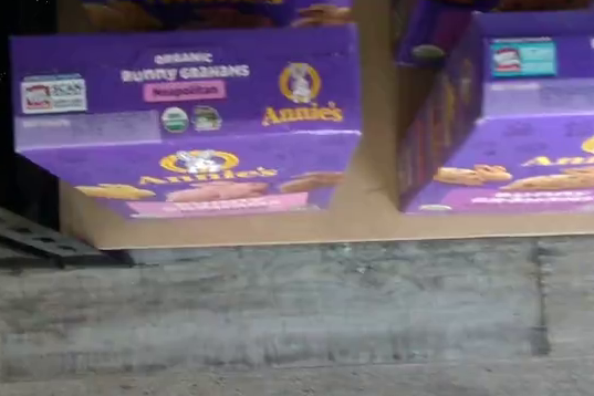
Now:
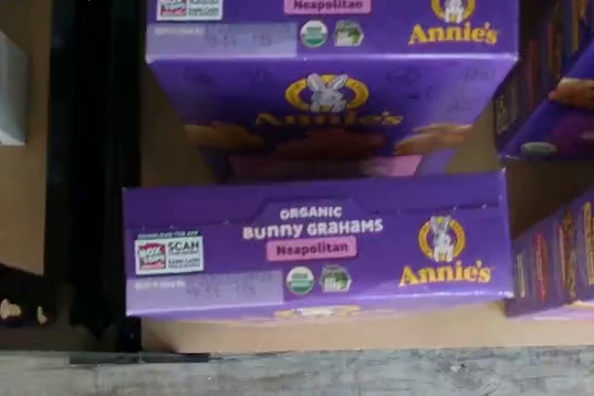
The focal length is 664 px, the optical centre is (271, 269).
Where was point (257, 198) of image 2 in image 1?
[135, 45]
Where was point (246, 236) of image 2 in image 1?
[124, 79]
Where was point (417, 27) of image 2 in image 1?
out of view
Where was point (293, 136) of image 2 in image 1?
[189, 18]
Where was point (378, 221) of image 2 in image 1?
[244, 67]
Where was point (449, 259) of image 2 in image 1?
[306, 100]
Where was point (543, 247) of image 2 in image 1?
[421, 132]
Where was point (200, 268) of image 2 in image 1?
[83, 108]
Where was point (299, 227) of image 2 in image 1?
[172, 71]
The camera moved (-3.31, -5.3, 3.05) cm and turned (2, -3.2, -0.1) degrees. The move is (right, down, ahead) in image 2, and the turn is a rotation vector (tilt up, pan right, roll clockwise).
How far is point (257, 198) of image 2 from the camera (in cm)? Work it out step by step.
Same point in image 1: (135, 45)
Lens distortion: small
Corrected for the turn = (135, 45) rotated by (-2, 3.2, 0.1) degrees = (175, 72)
Parallax in y = 72 − 198 = -126 px
Pixels from centre = 72 − 269 = -197 px
Depth = (focal length × move down − pixels from centre × move ahead) ÷ parallax = (664 × (-5.3) − (-197) × 3.05) ÷ (-126) = (-3519.2 − (-600.85)) ÷ (-126) = -2918.35 ÷ (-126) = 23.2 cm
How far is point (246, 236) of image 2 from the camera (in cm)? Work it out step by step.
Same point in image 1: (124, 79)
Lens distortion: small
Corrected for the turn = (124, 79) rotated by (-2, 3.2, 0.1) degrees = (164, 105)
Parallax in y = 105 − 236 = -131 px
Pixels from centre = 105 − 269 = -164 px
Depth = (focal length × move down − pixels from centre × move ahead) ÷ parallax = (664 × (-5.3) − (-164) × 3.05) ÷ (-131) = (-3519.2 − (-500.2)) ÷ (-131) = -3019 ÷ (-131) = 23.0 cm
